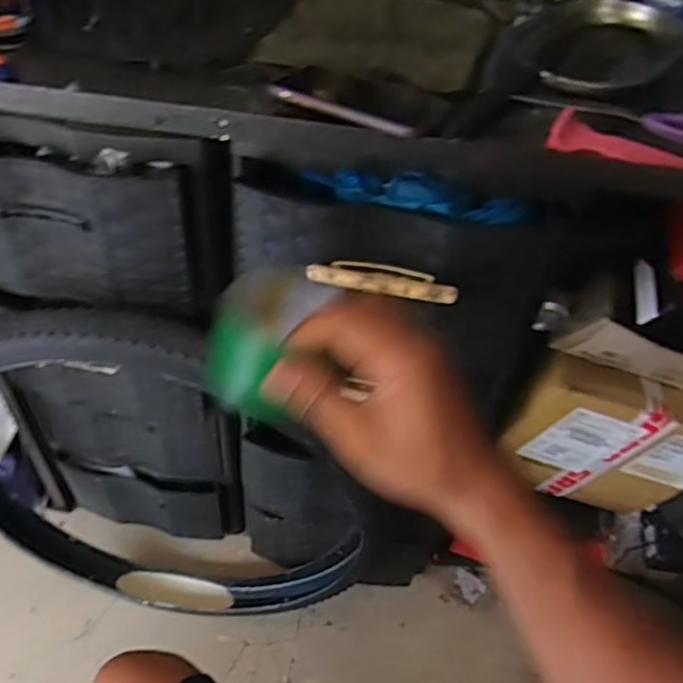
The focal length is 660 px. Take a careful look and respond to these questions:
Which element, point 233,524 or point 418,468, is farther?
point 233,524

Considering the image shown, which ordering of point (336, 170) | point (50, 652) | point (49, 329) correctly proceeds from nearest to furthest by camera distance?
point (336, 170), point (49, 329), point (50, 652)

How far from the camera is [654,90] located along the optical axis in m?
0.684

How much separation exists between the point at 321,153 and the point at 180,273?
20.8 cm

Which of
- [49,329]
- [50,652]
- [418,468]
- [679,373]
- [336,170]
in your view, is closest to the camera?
[418,468]

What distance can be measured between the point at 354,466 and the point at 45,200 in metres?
0.481

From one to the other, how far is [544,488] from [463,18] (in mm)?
672

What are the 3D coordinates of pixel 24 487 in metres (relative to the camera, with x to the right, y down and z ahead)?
(-0.583, 0.268, 1.145)

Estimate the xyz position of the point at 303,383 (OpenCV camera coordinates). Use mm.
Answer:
(-22, 23, 352)

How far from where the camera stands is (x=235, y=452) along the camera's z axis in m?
1.037

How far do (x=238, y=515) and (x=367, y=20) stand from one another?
32.21 inches

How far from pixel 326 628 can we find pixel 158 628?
292mm

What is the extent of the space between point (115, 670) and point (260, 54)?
64.8 cm

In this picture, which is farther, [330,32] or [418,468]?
[330,32]

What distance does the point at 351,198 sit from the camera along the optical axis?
0.604m

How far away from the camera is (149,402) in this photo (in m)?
0.873

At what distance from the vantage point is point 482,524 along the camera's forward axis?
358 millimetres

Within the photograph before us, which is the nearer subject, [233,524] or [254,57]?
[254,57]

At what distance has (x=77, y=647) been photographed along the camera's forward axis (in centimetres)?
105.0

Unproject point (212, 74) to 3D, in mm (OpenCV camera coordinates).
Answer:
(-125, -252, 633)

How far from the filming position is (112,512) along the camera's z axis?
1.175 metres

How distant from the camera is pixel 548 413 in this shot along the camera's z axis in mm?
873

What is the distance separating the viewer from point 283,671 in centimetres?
106.7
